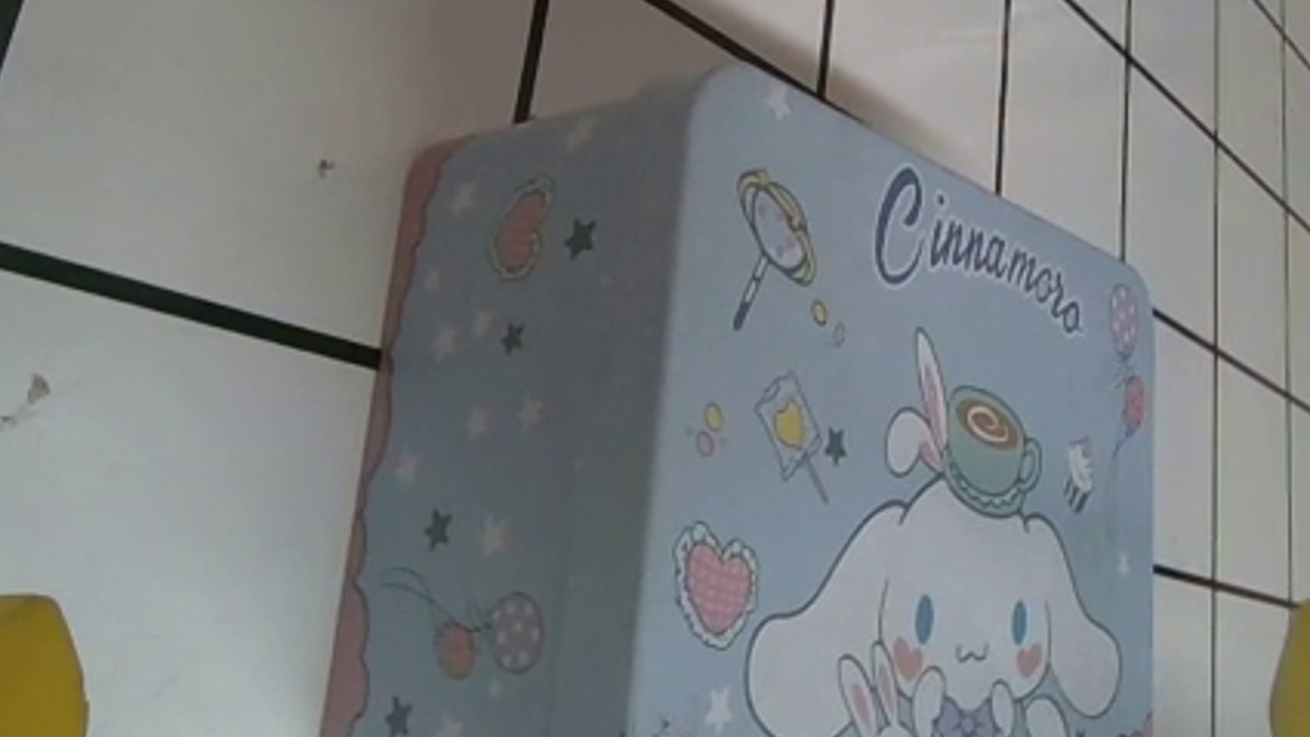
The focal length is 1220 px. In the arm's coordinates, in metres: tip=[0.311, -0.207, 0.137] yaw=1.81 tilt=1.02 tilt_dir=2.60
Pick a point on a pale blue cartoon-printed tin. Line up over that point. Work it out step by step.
Pale blue cartoon-printed tin: pixel (790, 516)
Spot straight below the gripper: (22, 553)
Gap right in the picture ≈ 0.083 m
Gap up in the picture ≈ 0.004 m
Picture right, in the arm's axes = (cos(yaw), sin(yaw)) = (cos(1.81), sin(1.81)) = (-0.237, 0.972)
Picture up, in the arm's axes = (-sin(yaw), cos(yaw)) = (-0.972, -0.237)
Move = gap right × picture right + gap up × picture up = 0.083 × (-0.237, 0.972) + 0.004 × (-0.972, -0.237) = (-0.024, 0.080) m
Goal = tip + move = (0.311, -0.207) + (-0.024, 0.080) = (0.287, -0.127) m
Length of the move = √((-0.024)² + 0.080²) = 0.084 m
Lined up before the move (within 0.02 m)? 0.084 ≥ 0.02, so no
